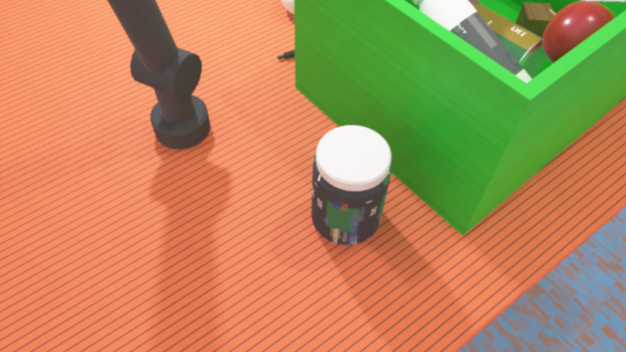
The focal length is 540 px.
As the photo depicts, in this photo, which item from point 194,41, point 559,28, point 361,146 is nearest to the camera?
point 361,146

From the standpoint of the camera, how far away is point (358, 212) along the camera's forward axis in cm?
54.1

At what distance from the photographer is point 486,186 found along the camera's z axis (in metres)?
0.533

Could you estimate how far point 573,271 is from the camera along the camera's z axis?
4.612 feet

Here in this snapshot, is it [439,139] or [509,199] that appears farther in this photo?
[509,199]

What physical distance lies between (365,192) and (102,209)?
31.0 cm

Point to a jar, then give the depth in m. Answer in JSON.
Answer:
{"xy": [350, 184], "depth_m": 0.506}

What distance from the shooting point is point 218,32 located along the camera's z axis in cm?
80.5

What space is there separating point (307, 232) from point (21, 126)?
393 millimetres

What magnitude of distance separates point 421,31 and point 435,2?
0.419ft

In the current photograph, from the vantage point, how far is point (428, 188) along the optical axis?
61.5 centimetres

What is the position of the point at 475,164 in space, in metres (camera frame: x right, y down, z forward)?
(0.158, -0.011, 0.528)

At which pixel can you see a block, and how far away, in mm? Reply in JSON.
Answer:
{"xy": [535, 17], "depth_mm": 775}

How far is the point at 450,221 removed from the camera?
61.5 centimetres

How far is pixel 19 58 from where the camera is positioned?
76.3cm

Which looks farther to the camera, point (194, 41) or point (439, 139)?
point (194, 41)

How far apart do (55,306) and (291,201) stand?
0.270 metres

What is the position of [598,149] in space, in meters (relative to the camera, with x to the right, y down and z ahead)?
(0.364, -0.033, 0.688)

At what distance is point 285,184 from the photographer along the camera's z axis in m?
0.647
